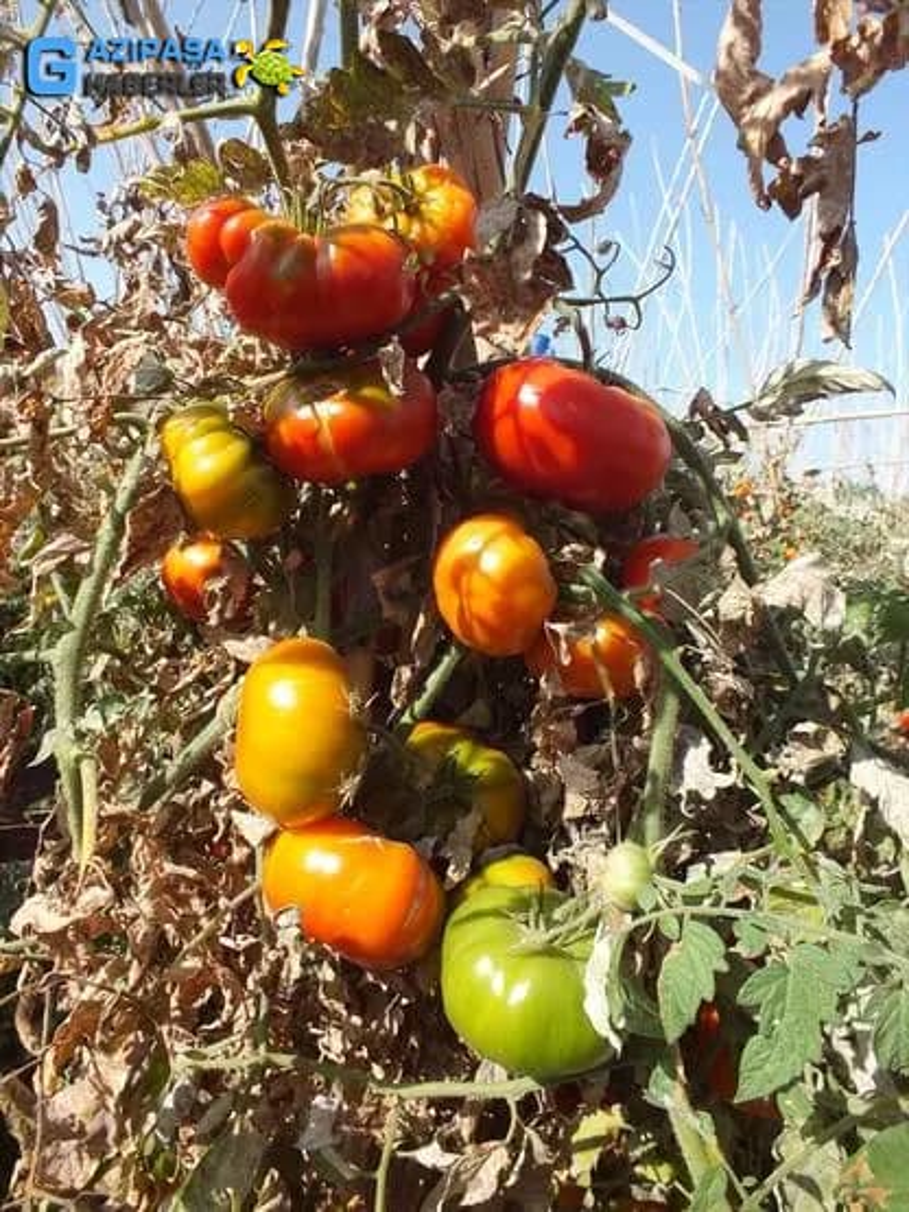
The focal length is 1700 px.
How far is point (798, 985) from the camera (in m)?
0.60
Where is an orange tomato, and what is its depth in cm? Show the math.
Location: (296, 732)
Edge pixels: (293, 824), (300, 640)
Apparent span = √((300 - 293)² + (824 - 640)²) = 184 px
Actual span ≈ 7.5 cm
Distance from the camera = focal length · actual span / apparent span = 1700 · 7.5 / 184 = 69.3 cm
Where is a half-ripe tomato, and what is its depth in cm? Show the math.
Location: (571, 435)
Edge pixels: (479, 398), (663, 474)
Apparent span = √((663 - 479)² + (474 - 398)²) = 199 px
Actual span ≈ 8.4 cm
Distance from the camera = focal length · actual span / apparent span = 1700 · 8.4 / 199 = 71.8 cm
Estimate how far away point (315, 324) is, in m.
0.72
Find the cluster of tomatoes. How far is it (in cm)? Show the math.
Location: (470, 597)
Edge pixels: (352, 197), (483, 1055)
Apparent span = √((483 - 352)² + (1055 - 197)²) = 868 px
Actual span ≈ 36.1 cm
Distance from the camera = focal length · actual span / apparent span = 1700 · 36.1 / 868 = 70.7 cm
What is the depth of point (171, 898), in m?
0.73
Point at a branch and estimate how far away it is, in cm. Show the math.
Location: (77, 649)
Edge pixels: (77, 854), (151, 426)
Apparent span = √((151 - 77)² + (854 - 426)²) = 434 px
Actual span ≈ 18.8 cm
Distance from the camera = focal length · actual span / apparent span = 1700 · 18.8 / 434 = 73.6 cm
